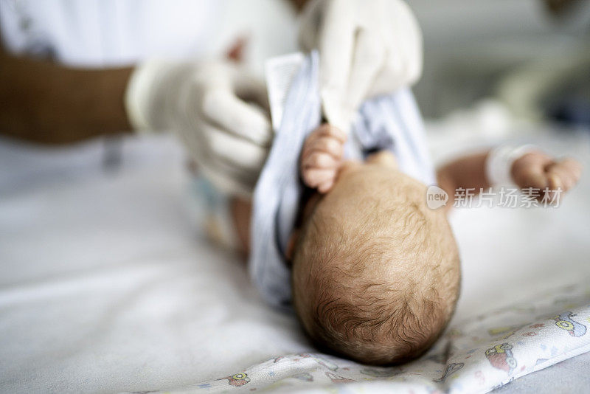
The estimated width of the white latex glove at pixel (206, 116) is three inches.
